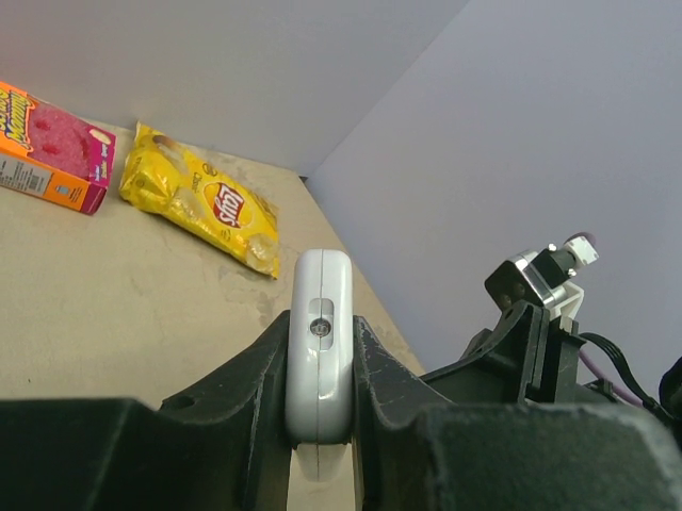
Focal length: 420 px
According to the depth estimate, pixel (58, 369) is three hundred twenty-two millimetres from the camera.
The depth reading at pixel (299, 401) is ninety-seven millimetres.
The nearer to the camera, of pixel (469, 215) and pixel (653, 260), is pixel (653, 260).
